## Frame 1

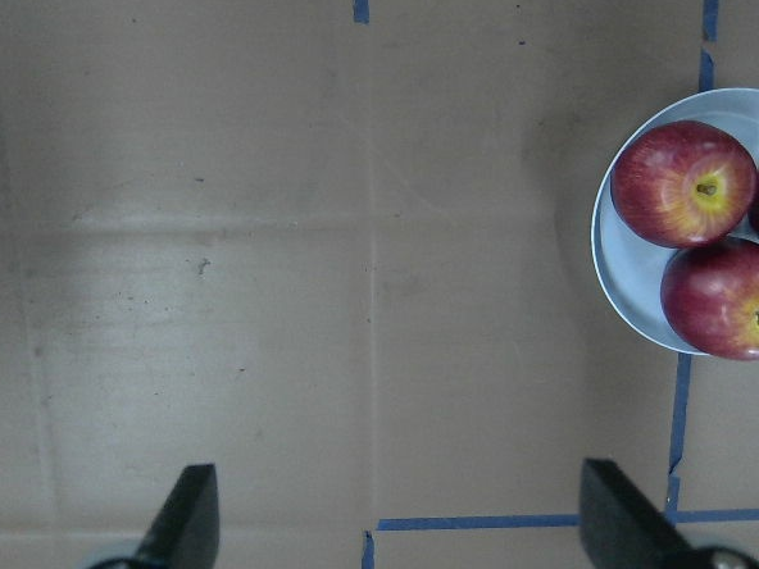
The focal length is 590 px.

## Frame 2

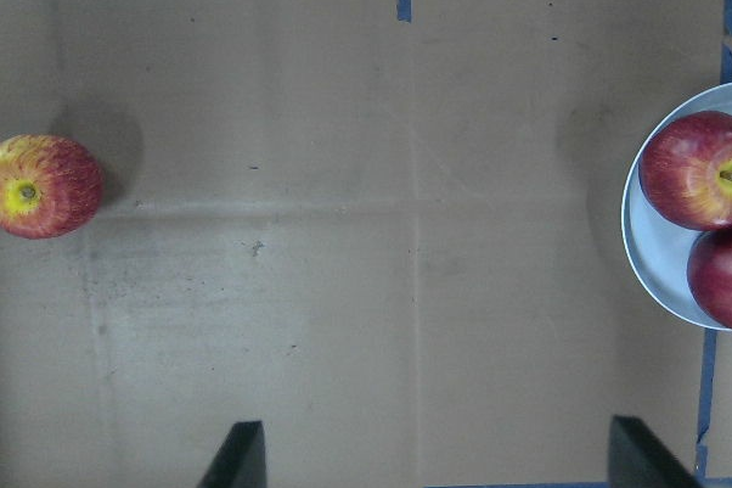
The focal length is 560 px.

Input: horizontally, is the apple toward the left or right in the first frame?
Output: right
